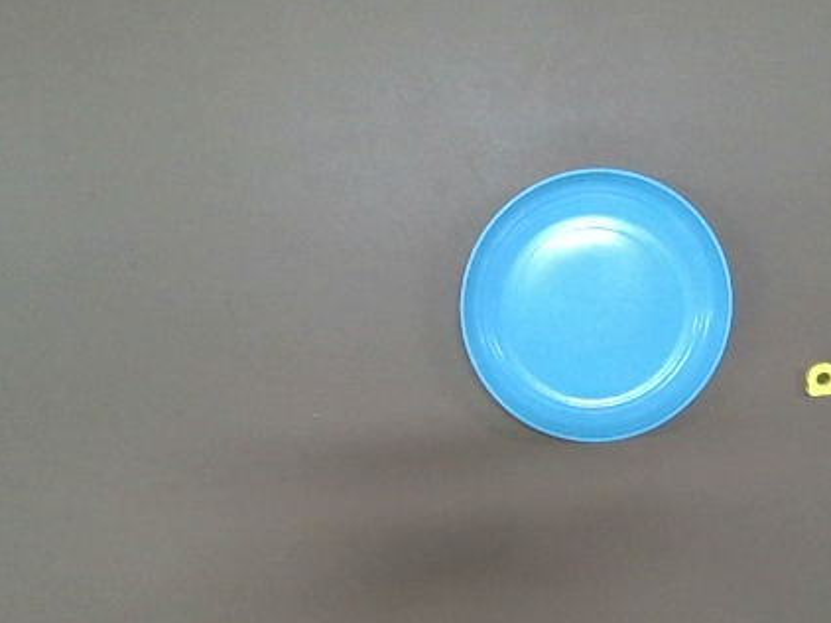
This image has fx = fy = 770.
Q: For my lab report, what is the width of the blue plate?
A: around 7.7in
Q: Need depth of the blue plate from the camera.
A: around 22.4in
